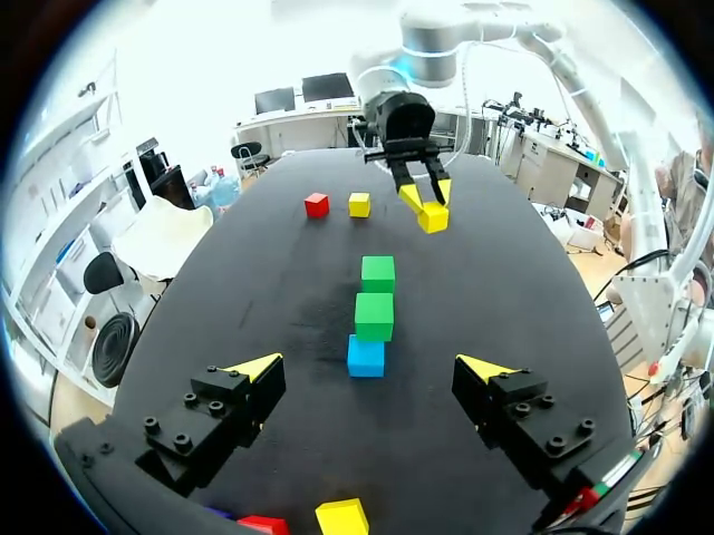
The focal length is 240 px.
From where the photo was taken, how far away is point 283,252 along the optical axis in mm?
330

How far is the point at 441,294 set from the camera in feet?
0.88

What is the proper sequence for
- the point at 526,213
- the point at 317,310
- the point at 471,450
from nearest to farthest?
1. the point at 471,450
2. the point at 317,310
3. the point at 526,213

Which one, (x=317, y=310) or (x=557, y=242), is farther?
(x=557, y=242)

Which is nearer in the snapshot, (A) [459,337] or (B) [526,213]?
(A) [459,337]

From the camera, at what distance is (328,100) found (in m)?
2.32

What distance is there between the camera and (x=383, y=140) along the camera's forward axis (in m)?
0.30

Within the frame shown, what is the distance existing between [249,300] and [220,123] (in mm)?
2913

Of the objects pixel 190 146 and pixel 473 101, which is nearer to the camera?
pixel 190 146

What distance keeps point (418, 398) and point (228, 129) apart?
124.89 inches

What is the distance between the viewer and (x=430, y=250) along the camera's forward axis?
325 mm

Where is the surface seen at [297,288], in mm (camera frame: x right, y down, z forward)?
(-88, 19, 282)

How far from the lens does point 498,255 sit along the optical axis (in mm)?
315

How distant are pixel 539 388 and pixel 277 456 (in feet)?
0.67

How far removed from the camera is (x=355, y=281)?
0.949 feet

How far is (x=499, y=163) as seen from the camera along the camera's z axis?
2057 millimetres

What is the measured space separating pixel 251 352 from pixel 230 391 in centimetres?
18.5

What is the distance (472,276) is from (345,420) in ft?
0.75

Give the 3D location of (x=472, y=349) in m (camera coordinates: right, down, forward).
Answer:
(0.108, 0.080, 0.217)

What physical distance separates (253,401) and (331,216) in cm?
35.4

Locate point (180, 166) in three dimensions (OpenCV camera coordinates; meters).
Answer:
(-1.371, -0.774, 1.174)

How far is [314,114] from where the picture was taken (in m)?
2.00

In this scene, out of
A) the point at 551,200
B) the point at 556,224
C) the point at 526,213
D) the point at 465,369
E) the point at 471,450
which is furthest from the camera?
the point at 551,200
